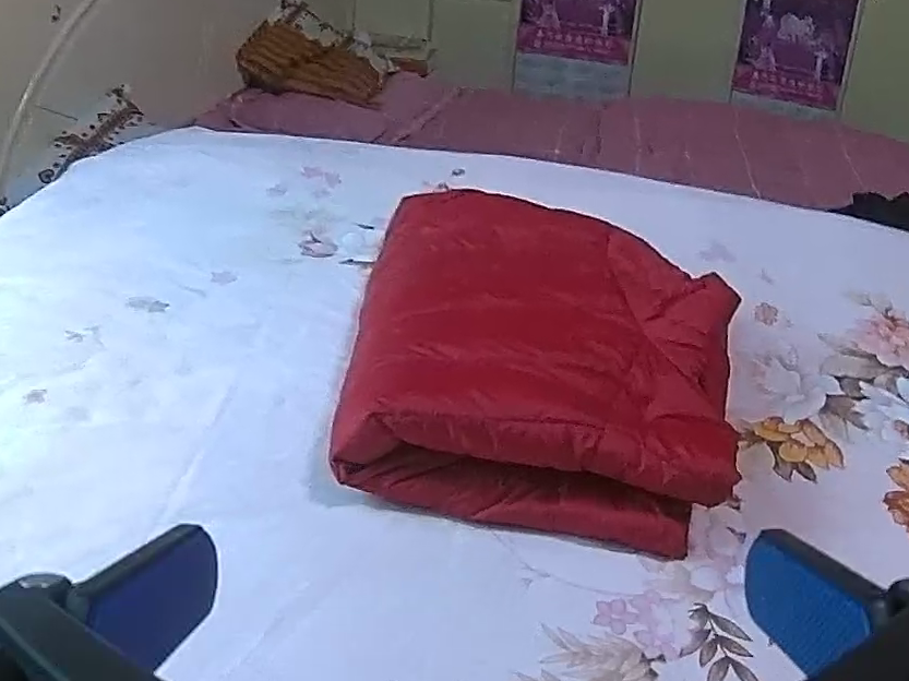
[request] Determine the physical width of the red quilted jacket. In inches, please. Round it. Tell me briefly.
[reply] Maybe 8in.
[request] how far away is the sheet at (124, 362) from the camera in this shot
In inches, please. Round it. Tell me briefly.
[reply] It's 20in away.
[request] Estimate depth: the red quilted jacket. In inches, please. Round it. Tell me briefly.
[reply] The red quilted jacket sits about 17in away.
